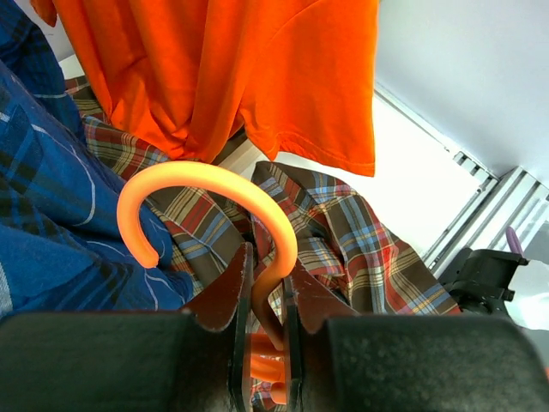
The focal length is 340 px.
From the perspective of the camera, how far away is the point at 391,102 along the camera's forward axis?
66.7 cm

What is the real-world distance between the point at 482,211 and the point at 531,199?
0.333 feet

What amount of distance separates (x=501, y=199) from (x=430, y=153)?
0.484 ft

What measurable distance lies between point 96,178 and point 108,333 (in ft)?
0.693

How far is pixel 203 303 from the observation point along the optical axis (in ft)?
0.269

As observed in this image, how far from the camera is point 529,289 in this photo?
0.350 metres

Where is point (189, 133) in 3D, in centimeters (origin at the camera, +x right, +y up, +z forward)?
(-12.4, 10.8, 47.8)

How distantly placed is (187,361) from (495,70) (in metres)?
0.661

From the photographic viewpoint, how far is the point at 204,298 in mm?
86

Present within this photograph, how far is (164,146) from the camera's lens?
500 millimetres

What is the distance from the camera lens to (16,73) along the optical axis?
33.7 centimetres

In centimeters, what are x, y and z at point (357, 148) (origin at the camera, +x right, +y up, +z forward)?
(7.9, 5.8, 32.2)

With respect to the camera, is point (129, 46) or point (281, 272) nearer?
point (281, 272)

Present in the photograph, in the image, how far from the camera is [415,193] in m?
0.585

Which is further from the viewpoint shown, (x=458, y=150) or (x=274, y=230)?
(x=458, y=150)

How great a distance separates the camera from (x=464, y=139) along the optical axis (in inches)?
25.41

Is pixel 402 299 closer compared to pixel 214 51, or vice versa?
pixel 214 51
